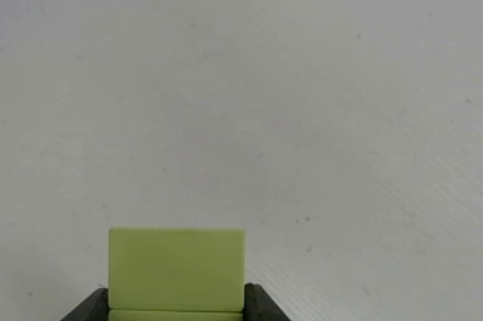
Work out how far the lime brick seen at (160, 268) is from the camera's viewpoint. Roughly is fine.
Depth: 5 in.
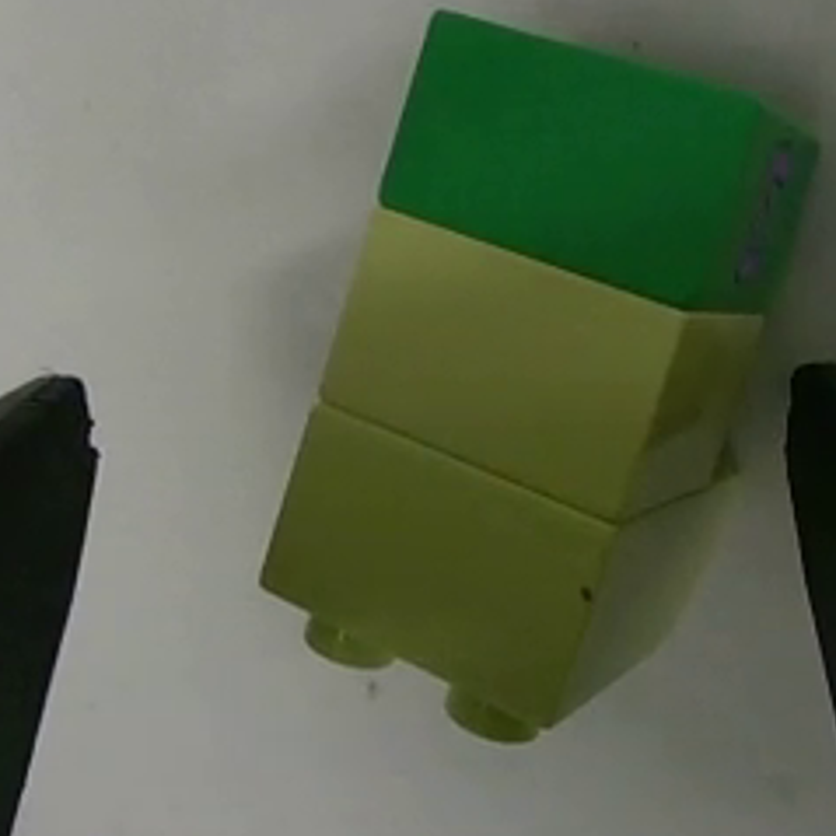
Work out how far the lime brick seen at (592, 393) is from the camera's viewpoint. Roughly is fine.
Depth: 5 in.
